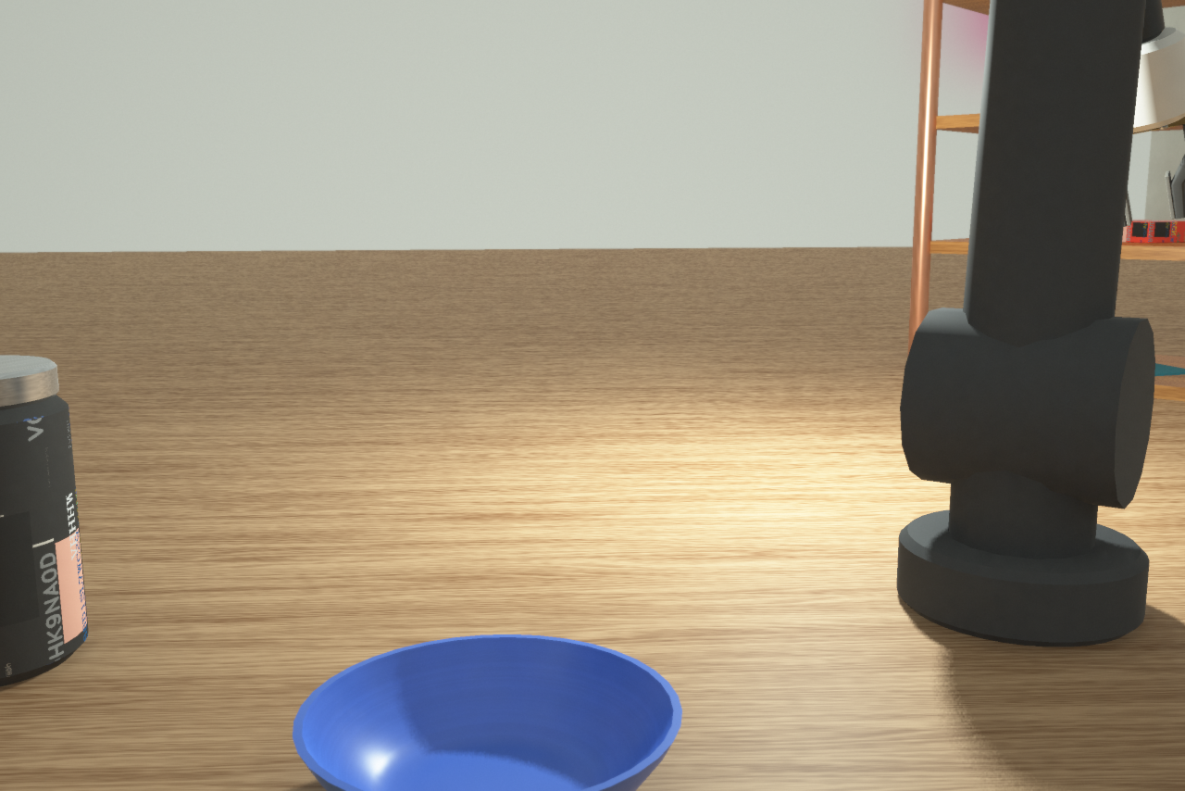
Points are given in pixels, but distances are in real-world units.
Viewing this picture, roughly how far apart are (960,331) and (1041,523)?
9.7 cm

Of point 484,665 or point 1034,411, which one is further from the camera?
point 1034,411

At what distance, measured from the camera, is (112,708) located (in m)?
0.45

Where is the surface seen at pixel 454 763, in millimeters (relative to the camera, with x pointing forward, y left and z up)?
(392, 49, -130)

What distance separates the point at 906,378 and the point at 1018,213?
0.296 ft

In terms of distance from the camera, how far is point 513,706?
42.0cm

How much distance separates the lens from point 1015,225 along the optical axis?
505 millimetres

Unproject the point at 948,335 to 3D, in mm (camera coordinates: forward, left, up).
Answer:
(526, -169, 28)

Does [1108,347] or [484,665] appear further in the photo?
[1108,347]

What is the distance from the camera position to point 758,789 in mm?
381

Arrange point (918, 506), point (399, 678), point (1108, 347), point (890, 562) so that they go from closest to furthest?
1. point (399, 678)
2. point (1108, 347)
3. point (890, 562)
4. point (918, 506)

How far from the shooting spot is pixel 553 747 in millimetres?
403

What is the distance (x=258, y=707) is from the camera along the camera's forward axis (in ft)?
1.46

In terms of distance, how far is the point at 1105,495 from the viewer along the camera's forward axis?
1.622 ft

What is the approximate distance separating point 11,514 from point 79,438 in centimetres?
54.2

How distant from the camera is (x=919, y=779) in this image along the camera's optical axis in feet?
1.27

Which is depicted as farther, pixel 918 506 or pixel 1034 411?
pixel 918 506

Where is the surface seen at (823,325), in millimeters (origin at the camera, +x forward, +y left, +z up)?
(1788, -374, 113)

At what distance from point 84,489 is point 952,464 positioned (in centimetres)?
59.3

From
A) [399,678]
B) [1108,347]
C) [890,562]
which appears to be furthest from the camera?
[890,562]

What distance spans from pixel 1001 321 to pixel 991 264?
0.090 ft

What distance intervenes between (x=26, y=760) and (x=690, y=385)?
88.0cm

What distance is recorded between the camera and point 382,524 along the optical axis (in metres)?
0.70
